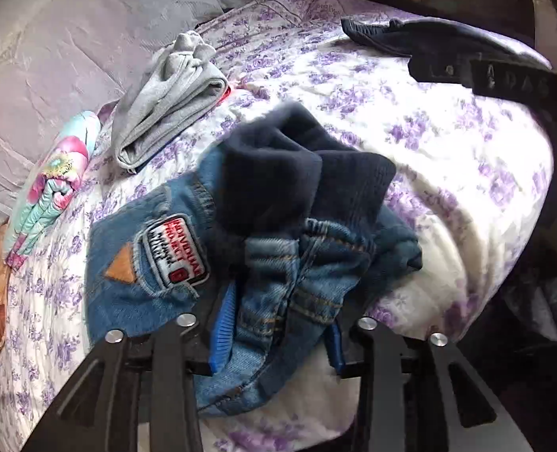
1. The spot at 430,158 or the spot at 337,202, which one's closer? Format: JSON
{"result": "spot at 337,202"}
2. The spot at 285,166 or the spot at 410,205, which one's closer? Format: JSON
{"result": "spot at 285,166"}
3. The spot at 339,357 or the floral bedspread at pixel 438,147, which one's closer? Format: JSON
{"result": "spot at 339,357"}
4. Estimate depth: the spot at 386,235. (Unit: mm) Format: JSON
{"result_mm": 114}
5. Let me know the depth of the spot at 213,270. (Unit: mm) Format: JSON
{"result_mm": 114}
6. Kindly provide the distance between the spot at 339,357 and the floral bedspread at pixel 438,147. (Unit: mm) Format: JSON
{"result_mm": 192}
